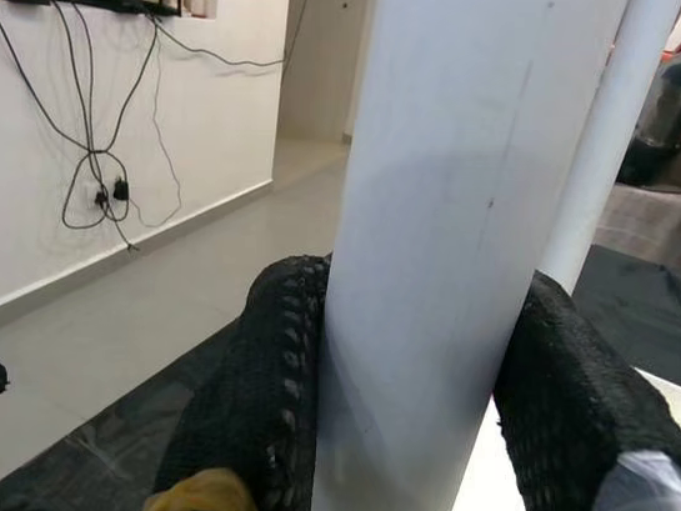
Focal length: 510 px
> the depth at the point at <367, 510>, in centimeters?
Roughly 8.4 centimeters from the viewpoint.
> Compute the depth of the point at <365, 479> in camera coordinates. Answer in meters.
It's about 0.082 meters away.
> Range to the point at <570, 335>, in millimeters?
The depth is 70 millimeters.
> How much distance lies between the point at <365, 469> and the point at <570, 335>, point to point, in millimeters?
Approximately 38 millimeters.
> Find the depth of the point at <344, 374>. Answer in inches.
I'd estimate 3.1 inches.
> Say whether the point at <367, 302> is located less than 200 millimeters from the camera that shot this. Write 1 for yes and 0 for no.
1
